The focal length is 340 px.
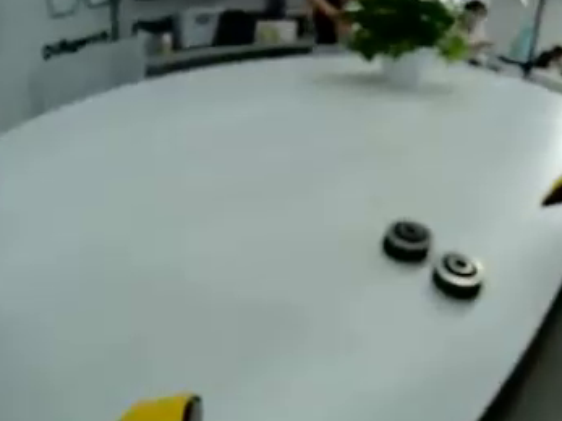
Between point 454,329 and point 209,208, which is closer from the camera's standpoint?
point 454,329

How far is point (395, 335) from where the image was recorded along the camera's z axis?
21.4cm

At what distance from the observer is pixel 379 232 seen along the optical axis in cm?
31.4

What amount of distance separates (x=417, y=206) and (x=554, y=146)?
490mm

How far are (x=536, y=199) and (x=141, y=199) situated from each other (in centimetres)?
49.8

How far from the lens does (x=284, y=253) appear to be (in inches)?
11.67

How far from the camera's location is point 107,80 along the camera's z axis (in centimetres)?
107.5

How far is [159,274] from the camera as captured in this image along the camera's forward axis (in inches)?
11.05

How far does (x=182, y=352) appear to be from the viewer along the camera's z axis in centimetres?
21.5

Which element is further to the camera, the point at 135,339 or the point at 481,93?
the point at 481,93

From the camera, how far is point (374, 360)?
0.655 ft

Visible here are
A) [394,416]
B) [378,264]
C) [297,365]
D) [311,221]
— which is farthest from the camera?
[311,221]

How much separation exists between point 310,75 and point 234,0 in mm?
2013

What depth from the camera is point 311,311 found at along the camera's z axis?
240 mm

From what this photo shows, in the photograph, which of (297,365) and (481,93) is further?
(481,93)

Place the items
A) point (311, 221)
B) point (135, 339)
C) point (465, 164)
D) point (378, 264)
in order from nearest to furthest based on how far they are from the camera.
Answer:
point (135, 339)
point (378, 264)
point (311, 221)
point (465, 164)

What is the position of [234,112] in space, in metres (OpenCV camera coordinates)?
(-0.099, -0.189, 0.657)

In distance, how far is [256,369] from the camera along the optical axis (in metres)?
0.202

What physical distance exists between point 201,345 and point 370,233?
18.2 centimetres

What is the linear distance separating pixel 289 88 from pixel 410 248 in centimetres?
66.3

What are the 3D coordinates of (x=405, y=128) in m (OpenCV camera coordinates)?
(0.215, -0.149, 0.572)

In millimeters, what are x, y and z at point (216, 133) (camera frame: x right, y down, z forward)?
(-111, -126, 557)

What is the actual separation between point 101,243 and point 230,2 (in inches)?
107.27
